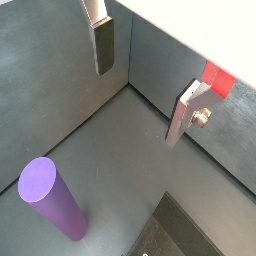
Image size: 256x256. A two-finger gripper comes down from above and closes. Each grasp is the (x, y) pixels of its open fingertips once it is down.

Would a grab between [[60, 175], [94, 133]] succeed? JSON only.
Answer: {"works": false, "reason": "finger_hits_object"}

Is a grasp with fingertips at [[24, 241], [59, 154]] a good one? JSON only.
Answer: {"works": true}

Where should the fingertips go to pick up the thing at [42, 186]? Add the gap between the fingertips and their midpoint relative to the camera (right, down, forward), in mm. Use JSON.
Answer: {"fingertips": [[27, 223], [70, 168]], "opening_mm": 55, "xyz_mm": [-78, 51, 162]}

